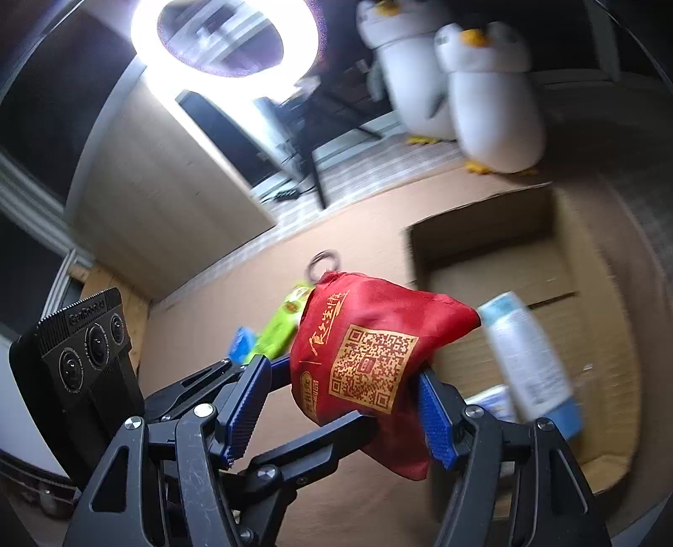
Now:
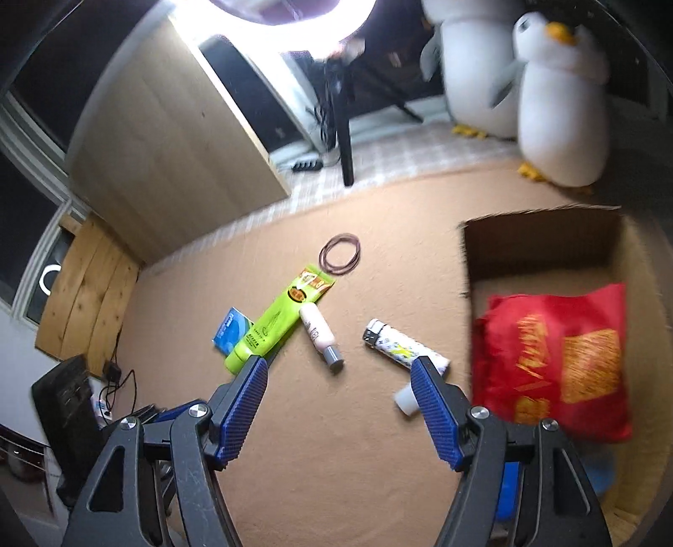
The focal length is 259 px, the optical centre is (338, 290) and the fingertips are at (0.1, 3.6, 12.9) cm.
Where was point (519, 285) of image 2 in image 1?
[472, 268]
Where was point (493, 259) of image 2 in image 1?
[443, 251]
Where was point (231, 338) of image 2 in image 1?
[242, 352]
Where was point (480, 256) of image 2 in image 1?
[431, 250]
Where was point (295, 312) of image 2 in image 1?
[292, 321]
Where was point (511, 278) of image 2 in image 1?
[465, 263]
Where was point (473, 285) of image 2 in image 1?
[429, 276]
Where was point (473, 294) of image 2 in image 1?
[429, 284]
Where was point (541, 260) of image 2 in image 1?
[489, 243]
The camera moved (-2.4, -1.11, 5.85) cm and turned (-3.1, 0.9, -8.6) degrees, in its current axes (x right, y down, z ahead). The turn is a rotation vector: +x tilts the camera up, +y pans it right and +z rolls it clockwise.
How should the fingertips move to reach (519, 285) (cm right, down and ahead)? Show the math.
In image 1: (472, 268)
Lens distortion: too large to triangulate
Depth by eye ~ 19.3 cm
Right of the camera ~ 16.4 cm
Down from the camera ~ -0.4 cm
Offset = (right, down, depth) - fingertips = (16.4, -0.4, 19.3) - (0.1, 3.6, 12.9) = (16.3, -4.0, 6.4) cm
Between the fingers? no
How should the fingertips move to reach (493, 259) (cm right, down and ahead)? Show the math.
In image 1: (443, 251)
Lens distortion: too large to triangulate
Depth by eye ~ 20.7 cm
Right of the camera ~ 14.3 cm
Down from the camera ~ -2.8 cm
Offset = (right, down, depth) - fingertips = (14.3, -2.8, 20.7) - (0.1, 3.6, 12.9) = (14.2, -6.4, 7.8) cm
Between the fingers? no
